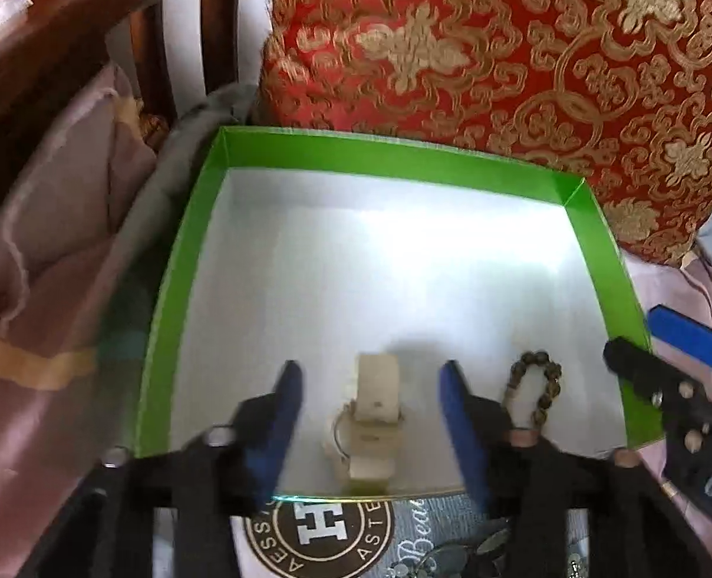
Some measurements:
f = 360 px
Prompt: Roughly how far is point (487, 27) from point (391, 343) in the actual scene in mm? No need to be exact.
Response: I'd say 201 millimeters.

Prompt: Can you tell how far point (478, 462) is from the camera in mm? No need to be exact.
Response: About 74 millimeters.

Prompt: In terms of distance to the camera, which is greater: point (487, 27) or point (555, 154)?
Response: Point (555, 154) is deeper.

